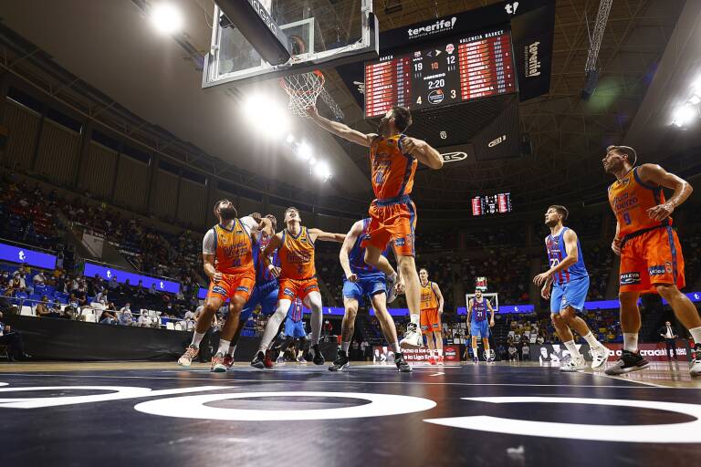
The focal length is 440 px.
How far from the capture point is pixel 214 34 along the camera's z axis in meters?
6.61

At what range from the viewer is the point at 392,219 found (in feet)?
11.6

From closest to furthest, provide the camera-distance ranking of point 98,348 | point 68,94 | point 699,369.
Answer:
point 699,369, point 98,348, point 68,94

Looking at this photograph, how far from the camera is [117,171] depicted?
64.7 feet

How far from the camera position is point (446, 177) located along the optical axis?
86.6 feet

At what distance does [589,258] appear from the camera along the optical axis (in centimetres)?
2542

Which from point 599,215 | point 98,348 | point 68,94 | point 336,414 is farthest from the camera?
point 599,215

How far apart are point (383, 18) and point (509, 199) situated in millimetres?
10194

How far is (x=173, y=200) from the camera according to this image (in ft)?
72.6

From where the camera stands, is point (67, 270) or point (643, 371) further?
point (67, 270)

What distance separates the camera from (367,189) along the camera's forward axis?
2448cm

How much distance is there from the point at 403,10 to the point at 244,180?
13.9m

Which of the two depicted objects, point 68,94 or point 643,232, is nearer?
point 643,232

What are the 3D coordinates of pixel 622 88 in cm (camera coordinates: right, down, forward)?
(1071, -571, 1731)

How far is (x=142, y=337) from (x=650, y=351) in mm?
13796

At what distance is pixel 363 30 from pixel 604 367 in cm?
515

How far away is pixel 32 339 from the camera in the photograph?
734cm

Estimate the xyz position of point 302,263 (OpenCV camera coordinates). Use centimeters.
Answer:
(-56, 35, 511)

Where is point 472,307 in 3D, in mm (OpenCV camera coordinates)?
(3321, 2027, 11961)

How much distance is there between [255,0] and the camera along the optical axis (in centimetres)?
517

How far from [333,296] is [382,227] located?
22.3 meters

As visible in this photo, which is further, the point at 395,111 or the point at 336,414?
the point at 395,111

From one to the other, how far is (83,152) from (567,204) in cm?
2669
